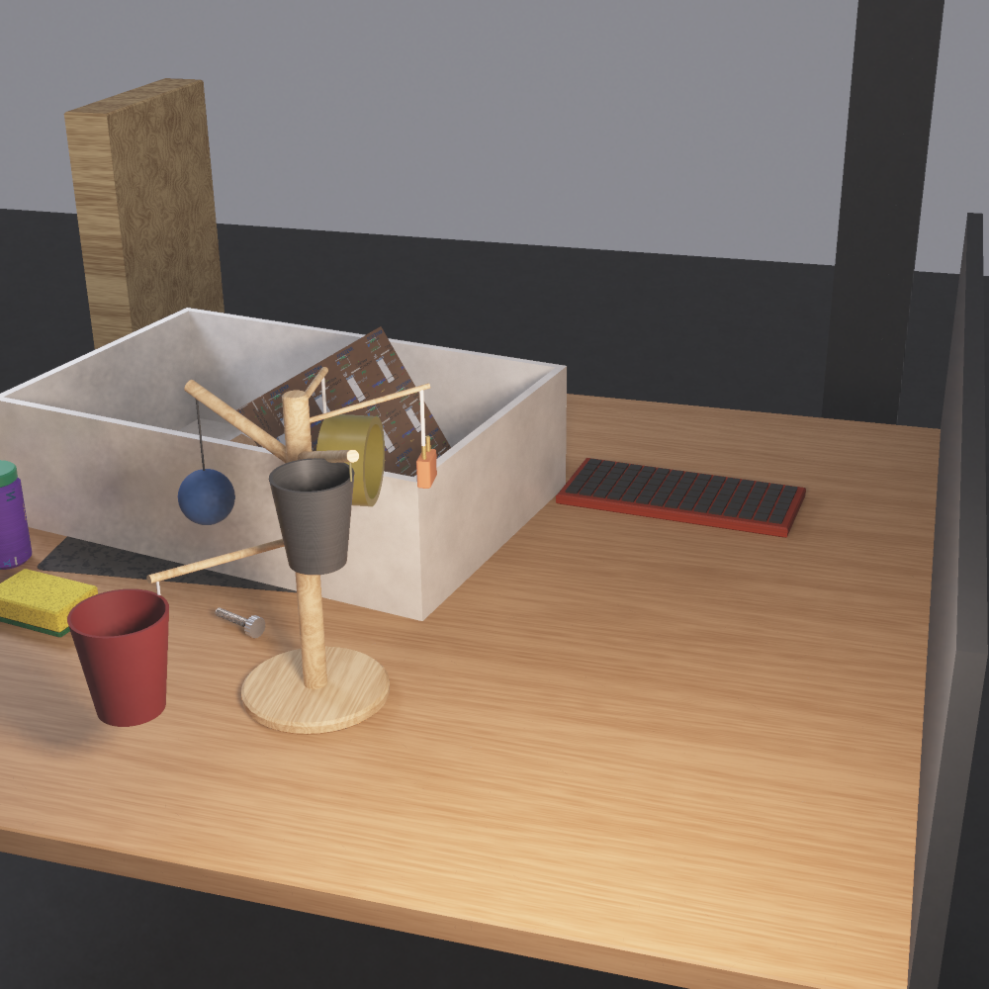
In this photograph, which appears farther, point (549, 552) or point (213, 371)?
point (213, 371)

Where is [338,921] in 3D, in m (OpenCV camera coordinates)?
(-0.263, 0.719, 2.494)

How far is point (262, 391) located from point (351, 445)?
712 mm

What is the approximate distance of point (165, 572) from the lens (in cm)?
133.6

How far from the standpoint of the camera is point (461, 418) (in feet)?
6.550

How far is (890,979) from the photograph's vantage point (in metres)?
1.141

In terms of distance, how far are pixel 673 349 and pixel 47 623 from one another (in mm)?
3702

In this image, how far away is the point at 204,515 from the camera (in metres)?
1.464

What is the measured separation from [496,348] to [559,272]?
37.49 inches

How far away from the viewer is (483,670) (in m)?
1.557

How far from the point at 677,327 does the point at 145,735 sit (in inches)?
160.34

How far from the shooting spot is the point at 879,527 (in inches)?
72.97

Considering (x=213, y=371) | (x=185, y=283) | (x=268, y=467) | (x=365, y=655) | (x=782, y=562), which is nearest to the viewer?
(x=365, y=655)

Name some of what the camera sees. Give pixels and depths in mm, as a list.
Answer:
- cup [124,660]: 1285 mm
- ball [206,496]: 1457 mm

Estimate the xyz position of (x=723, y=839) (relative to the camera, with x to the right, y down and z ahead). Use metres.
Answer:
(0.201, 0.302, 1.298)

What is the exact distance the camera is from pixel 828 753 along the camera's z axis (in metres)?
1.414

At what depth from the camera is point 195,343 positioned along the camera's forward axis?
215.2cm
